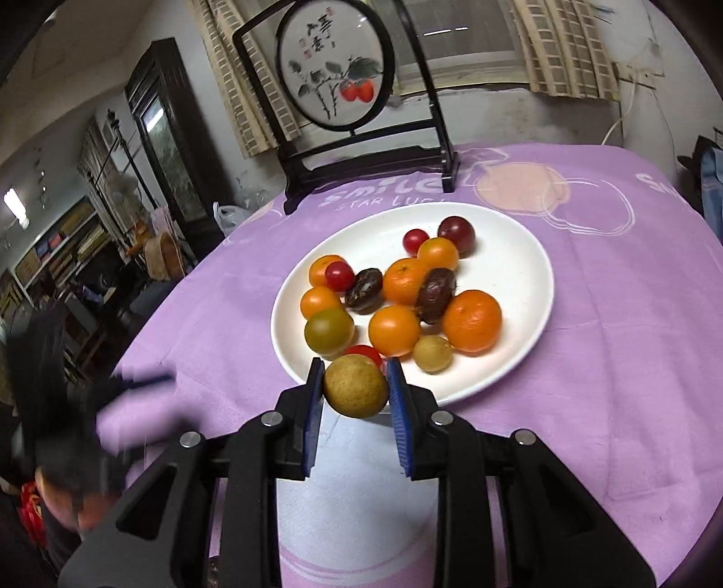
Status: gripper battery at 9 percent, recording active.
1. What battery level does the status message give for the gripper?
9 percent
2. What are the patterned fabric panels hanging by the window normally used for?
Covering the window and blocking light
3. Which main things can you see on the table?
A white plate, assorted fruit, a purple tablecloth and a round painted screen
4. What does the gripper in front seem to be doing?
It seems to be picking up or placing a round brownish-yellow fruit at the plate.
5. I want to know how far point (350, 283) is from the camera.
Its depth is about 24.7 cm.
